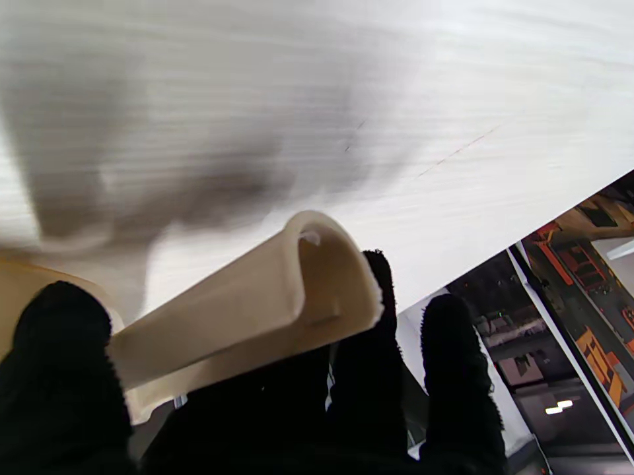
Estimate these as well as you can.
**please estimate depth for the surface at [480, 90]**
about 0.122 meters

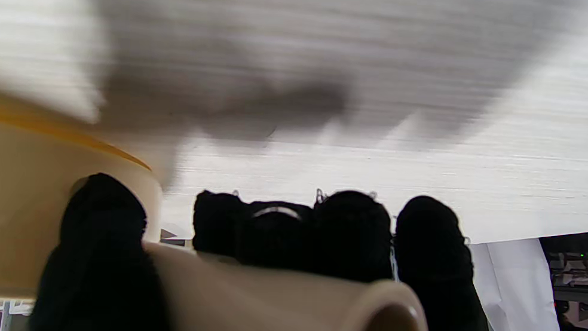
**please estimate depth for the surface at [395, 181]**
about 0.182 meters

